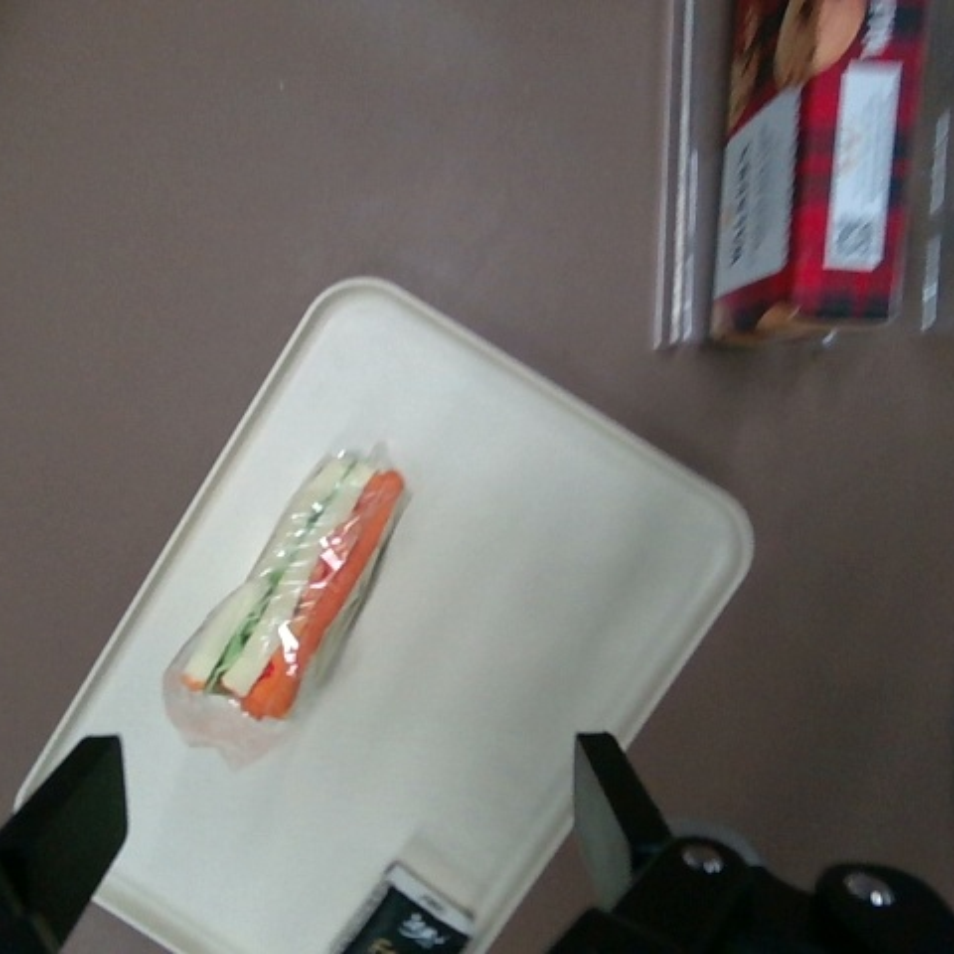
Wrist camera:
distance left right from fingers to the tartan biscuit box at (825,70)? 0.165m right
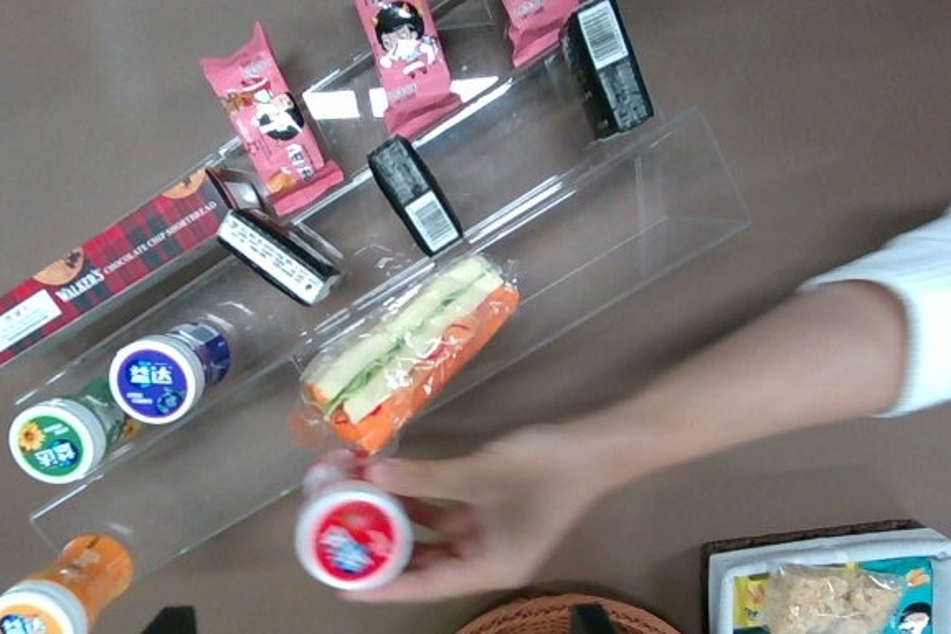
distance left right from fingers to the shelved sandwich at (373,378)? 0.020m left
